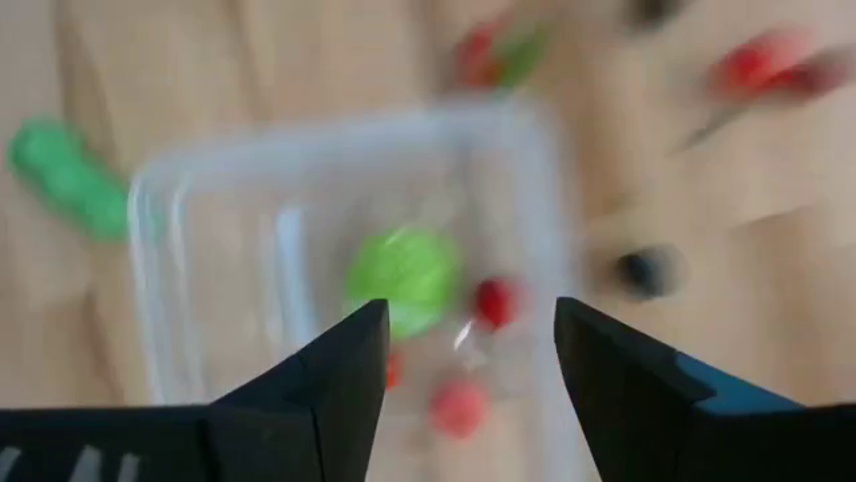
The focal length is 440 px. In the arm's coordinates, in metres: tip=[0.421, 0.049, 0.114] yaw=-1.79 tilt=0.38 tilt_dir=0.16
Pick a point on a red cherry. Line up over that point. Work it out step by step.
Red cherry: at (498, 289)
Where the gripper would land: (487, 277)
Gap right in the picture ≈ 0.005 m
Gap up in the picture ≈ -0.006 m
Picture right, in the arm's axes = (cos(yaw), sin(yaw)) = (cos(-1.79), sin(-1.79)) = (-0.217, -0.976)
Picture up, in the arm's axes = (-sin(yaw), cos(yaw)) = (0.976, -0.217)
Move = gap right × picture right + gap up × picture up = 0.005 × (-0.217, -0.976) + (-0.006) × (0.976, -0.217) = (-0.007, -0.004) m
New position = tip + move = (0.421, 0.049) + (-0.007, -0.004) = (0.414, 0.045) m
Distance to move = √((-0.007)² + (-0.004)²) = 0.008 m
Lined up to begin with (within 0.02 m)? 0.008 < 0.02, so yes
